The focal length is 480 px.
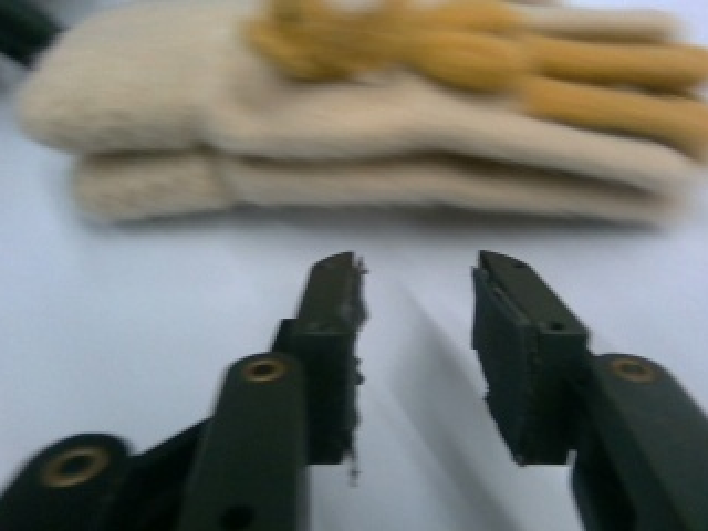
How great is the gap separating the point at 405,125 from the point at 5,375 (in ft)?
0.435

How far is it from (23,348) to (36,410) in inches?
0.81

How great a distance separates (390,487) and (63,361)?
0.099 m

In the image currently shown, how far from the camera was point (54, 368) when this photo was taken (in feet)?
0.457

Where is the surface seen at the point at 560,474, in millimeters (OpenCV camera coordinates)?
(45, 45, 101)

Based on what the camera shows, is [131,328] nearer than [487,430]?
No

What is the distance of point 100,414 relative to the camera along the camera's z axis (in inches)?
5.17

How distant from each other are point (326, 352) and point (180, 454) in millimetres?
23

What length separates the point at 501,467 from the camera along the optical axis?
0.379ft

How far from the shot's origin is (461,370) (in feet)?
0.424

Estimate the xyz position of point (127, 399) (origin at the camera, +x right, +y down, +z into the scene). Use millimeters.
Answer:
(-61, 36, 132)

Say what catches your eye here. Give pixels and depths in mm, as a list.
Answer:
- glove (350, 100): 135 mm

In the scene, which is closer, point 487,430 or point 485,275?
point 485,275

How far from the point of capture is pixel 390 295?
0.142m

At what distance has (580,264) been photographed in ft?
0.466

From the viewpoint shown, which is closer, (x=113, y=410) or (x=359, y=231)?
(x=113, y=410)

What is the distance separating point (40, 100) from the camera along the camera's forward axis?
0.482 feet

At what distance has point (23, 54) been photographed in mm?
173
